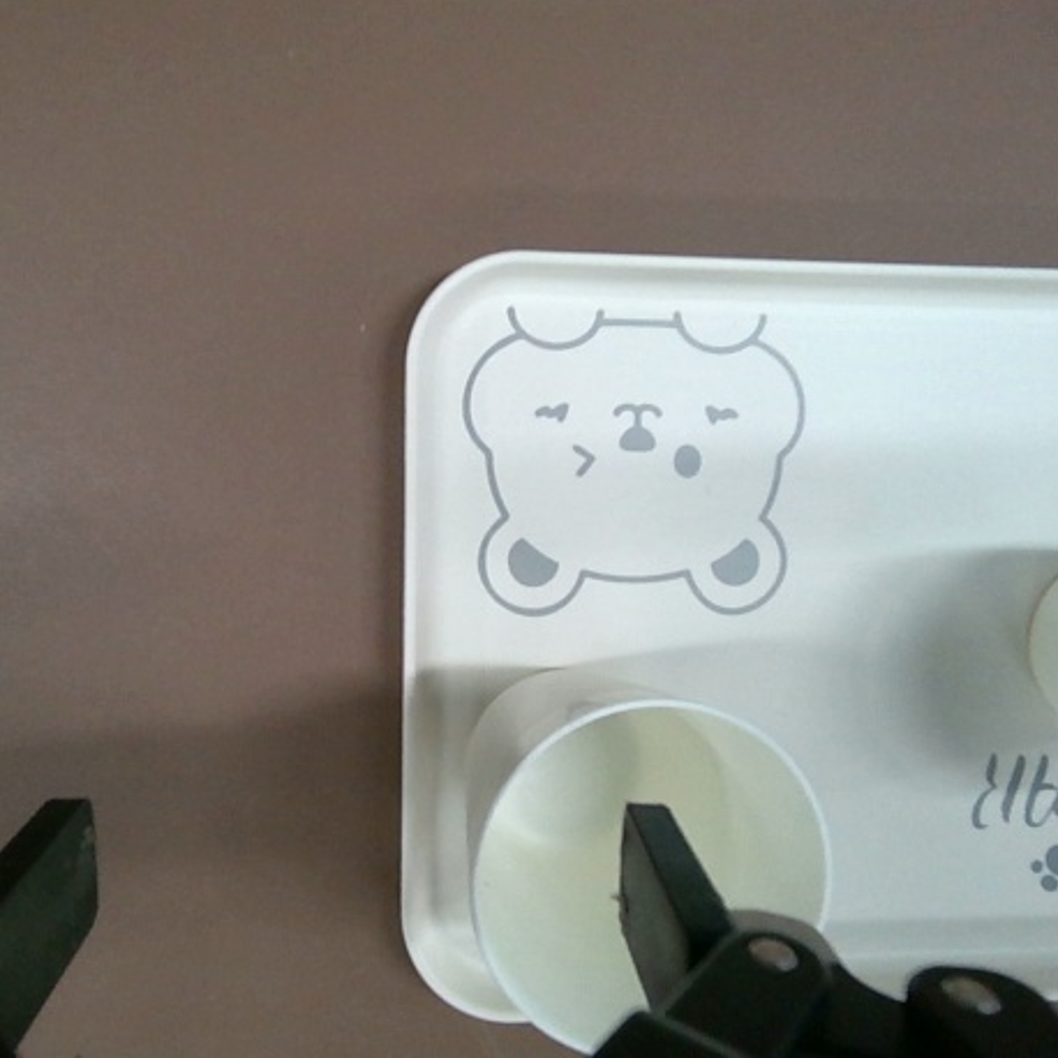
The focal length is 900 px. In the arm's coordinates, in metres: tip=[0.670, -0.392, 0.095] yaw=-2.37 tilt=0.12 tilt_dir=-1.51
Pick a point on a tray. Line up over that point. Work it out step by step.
Tray: at (915, 366)
Where the gripper would land: (352, 727)
Error right in the image ≈ 0.175 m
Error up in the image ≈ 0.105 m
Image right, in the arm's axes = (cos(yaw), sin(yaw)) = (cos(-2.37), sin(-2.37)) = (-0.717, -0.697)
Image up, in the arm's axes = (-sin(yaw), cos(yaw)) = (0.697, -0.717)
Move = error right × image right + error up × image up = 0.175 × (-0.717, -0.697) + 0.105 × (0.697, -0.717) = (-0.052, -0.197) m
Target = tip + move = (0.670, -0.392) + (-0.052, -0.197) = (0.618, -0.589) m
Length of the move = √((-0.052)² + (-0.197)²) = 0.204 m
Lined up already (within 0.02 m)? 0.204 ≥ 0.02, so no
